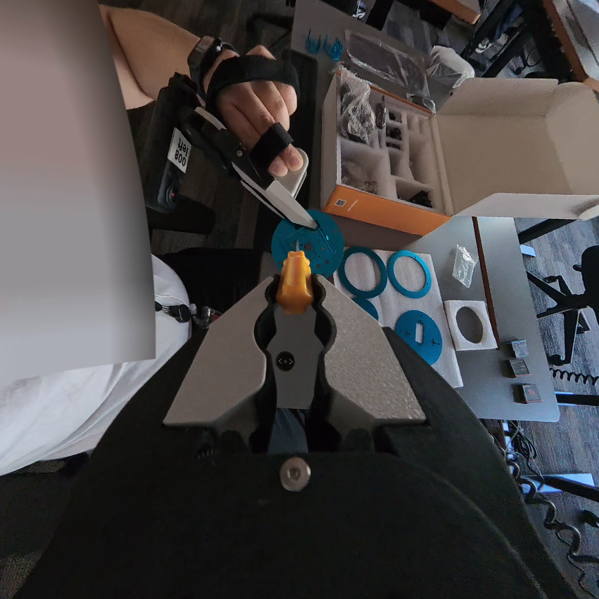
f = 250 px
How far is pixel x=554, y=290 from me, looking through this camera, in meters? 1.587 meters
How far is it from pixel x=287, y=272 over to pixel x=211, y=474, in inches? 3.7 inches
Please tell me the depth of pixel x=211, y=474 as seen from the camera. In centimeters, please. 5.0 centimeters
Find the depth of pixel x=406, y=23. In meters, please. 2.353 meters
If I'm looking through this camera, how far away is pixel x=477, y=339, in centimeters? 59.6 centimeters
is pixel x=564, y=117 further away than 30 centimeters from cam Yes
